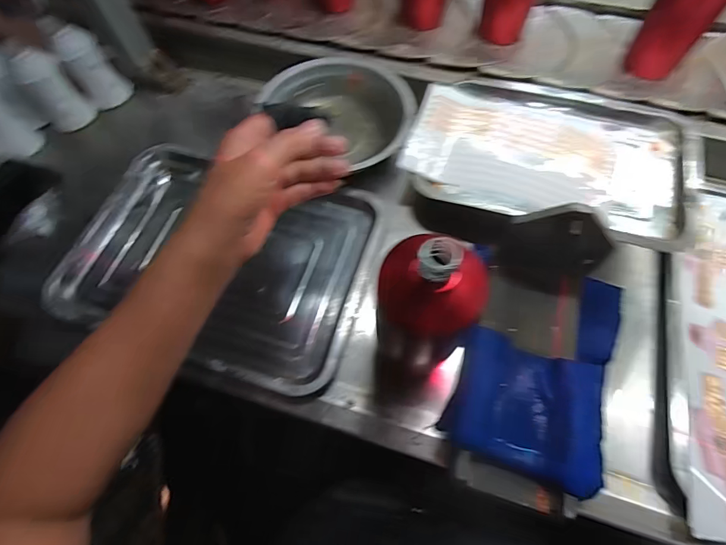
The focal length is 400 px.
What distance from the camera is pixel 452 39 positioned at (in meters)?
0.601

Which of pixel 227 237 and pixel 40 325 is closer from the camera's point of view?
pixel 227 237

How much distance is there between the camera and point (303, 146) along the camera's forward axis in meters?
0.295

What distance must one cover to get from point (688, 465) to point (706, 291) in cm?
19.2

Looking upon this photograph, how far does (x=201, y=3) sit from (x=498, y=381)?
0.736 metres

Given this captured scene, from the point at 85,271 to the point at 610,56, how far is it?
2.508 feet

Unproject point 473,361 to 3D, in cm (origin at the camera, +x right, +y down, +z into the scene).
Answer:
(11.2, 9.0, 40.0)

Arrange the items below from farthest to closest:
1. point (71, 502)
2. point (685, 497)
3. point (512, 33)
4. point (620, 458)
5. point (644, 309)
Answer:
1. point (512, 33)
2. point (644, 309)
3. point (620, 458)
4. point (685, 497)
5. point (71, 502)

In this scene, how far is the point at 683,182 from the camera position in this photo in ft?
1.447

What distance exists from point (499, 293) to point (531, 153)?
0.180 metres

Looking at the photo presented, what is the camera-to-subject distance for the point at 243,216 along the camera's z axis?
0.279 metres

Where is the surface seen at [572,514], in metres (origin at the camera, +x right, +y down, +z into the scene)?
(0.175, 0.202, 0.330)

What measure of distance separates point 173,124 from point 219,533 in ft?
2.144

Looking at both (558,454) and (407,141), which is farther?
(407,141)

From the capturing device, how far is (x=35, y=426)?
0.247 meters

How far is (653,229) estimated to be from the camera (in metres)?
0.417

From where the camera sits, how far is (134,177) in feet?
1.686

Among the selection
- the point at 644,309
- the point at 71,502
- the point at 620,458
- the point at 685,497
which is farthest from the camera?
the point at 644,309

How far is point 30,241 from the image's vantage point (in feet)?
1.736

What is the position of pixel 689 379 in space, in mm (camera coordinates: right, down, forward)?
(323, 106, 392)

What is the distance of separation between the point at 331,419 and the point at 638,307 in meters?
0.378

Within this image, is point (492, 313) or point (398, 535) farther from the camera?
point (492, 313)

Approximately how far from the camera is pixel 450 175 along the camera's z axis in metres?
0.464
